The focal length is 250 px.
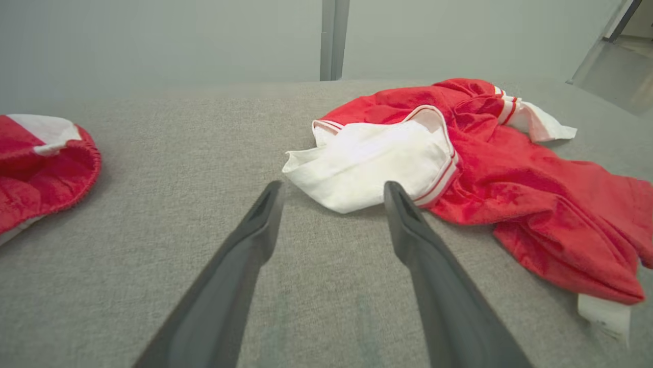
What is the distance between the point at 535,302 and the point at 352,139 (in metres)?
0.17

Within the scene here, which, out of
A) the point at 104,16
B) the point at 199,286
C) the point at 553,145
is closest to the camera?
the point at 199,286

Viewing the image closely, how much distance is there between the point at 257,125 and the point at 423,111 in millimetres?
174

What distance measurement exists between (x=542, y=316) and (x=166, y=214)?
27.6 centimetres

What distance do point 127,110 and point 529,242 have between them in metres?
0.43

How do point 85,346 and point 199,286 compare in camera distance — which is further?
point 85,346

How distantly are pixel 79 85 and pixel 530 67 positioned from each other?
137.1 cm

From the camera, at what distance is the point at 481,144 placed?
221 millimetres

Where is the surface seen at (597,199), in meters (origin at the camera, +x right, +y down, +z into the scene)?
(0.221, 0.019, 0.192)

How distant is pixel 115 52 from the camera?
1.780 feet

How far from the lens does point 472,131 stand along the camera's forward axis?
24.6cm

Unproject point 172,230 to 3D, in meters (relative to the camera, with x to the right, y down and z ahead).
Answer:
(-0.112, 0.040, 0.179)

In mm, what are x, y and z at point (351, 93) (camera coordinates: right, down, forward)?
(37, -118, 359)

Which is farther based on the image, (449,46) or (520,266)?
(449,46)

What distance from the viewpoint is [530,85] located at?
46.0 cm

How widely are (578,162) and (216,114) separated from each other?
0.38 m

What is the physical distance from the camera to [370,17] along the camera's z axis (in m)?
0.64

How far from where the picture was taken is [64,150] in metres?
0.19

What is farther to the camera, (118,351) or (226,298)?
(118,351)

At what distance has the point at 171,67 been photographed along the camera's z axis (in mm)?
594

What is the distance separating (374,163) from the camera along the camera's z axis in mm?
189

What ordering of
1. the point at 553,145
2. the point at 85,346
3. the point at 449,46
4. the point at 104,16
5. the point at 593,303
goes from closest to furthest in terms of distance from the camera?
the point at 85,346, the point at 593,303, the point at 553,145, the point at 104,16, the point at 449,46

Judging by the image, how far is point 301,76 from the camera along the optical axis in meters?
0.69
